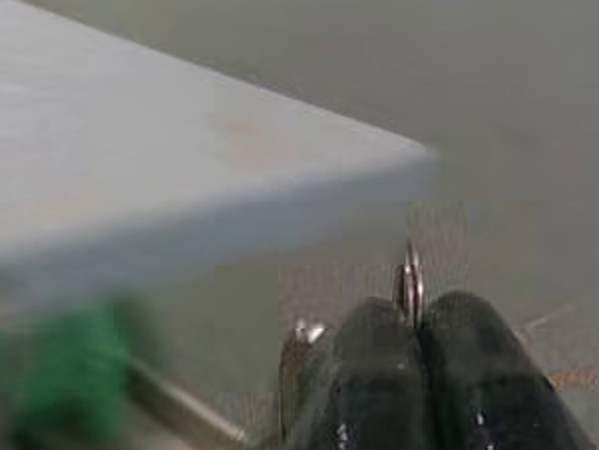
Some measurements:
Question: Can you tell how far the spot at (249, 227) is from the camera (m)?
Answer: about 0.491 m

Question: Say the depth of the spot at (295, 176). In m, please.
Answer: about 0.524 m

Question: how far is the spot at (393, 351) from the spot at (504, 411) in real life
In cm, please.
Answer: about 1.5 cm

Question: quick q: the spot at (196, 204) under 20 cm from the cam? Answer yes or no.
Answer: no

